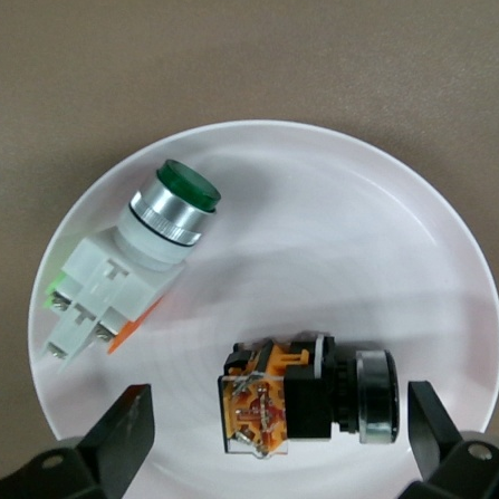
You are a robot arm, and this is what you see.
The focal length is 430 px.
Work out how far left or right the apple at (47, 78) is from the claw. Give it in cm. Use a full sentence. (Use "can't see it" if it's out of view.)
can't see it
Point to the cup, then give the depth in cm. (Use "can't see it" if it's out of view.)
can't see it
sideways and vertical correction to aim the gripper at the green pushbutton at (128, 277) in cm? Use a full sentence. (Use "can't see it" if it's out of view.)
For the TCP to aim directly at the green pushbutton at (128, 277), the required in-plane correction is 4.9cm left and 4.7cm up.
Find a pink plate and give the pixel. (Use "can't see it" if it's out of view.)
(418, 243)
